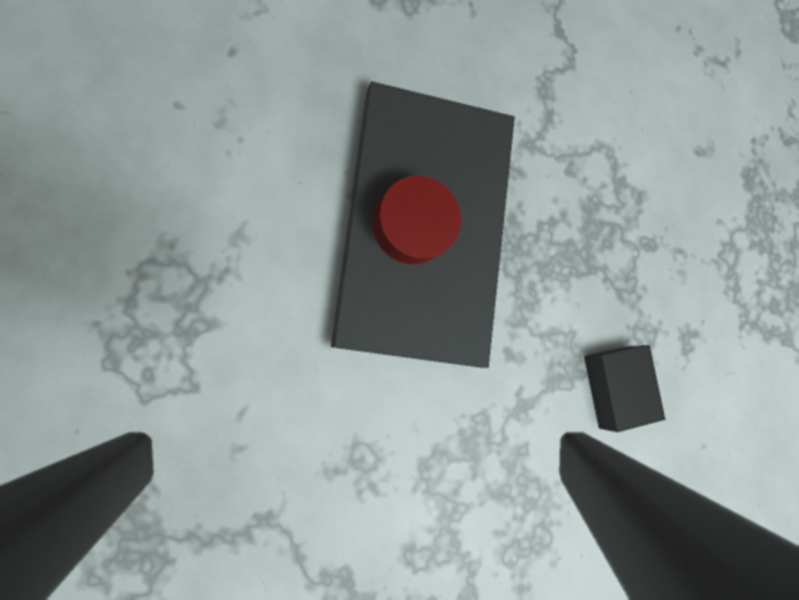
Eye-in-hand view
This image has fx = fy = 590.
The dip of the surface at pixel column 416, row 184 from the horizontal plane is 0 degrees.
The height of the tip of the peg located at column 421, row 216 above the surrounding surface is 2.0 centimeters.
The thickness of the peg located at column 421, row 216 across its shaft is 4.3 centimeters.
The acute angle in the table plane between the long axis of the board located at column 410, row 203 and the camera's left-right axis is 83 degrees.
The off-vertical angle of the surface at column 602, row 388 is 1 degree.
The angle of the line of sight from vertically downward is 15 degrees.
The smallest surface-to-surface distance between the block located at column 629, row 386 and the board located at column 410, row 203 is 6.5 centimeters.
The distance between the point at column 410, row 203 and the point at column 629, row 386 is 16.4 centimeters.
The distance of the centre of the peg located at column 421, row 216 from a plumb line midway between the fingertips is 11.1 centimeters.
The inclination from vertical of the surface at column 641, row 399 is 90 degrees.
